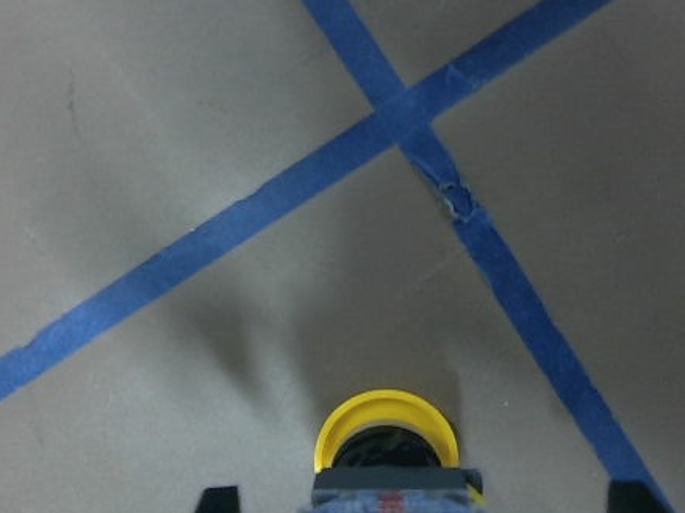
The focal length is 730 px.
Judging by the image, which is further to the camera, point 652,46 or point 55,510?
point 55,510

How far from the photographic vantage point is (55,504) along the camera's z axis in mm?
208

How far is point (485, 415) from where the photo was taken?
0.200m

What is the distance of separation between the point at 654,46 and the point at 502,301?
7.7 cm

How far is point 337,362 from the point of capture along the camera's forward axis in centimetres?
20.0

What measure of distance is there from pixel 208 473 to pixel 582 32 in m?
0.156

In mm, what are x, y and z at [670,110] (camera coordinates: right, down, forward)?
(86, -38, 188)

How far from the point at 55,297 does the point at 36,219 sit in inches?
0.86

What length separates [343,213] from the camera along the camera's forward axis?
0.194 m

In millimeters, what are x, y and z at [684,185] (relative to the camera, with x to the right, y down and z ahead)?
(91, -19, 190)

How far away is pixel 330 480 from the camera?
0.512 ft

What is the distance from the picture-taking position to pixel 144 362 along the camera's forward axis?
0.201m

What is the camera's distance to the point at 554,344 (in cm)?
19.7

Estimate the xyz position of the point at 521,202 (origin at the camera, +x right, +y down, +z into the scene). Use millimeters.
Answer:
(48, -14, 192)

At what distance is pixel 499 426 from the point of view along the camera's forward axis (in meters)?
0.201

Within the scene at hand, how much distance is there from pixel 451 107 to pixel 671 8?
0.062 meters

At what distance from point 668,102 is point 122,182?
146 millimetres

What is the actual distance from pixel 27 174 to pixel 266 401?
0.291ft

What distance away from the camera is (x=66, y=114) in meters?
0.193
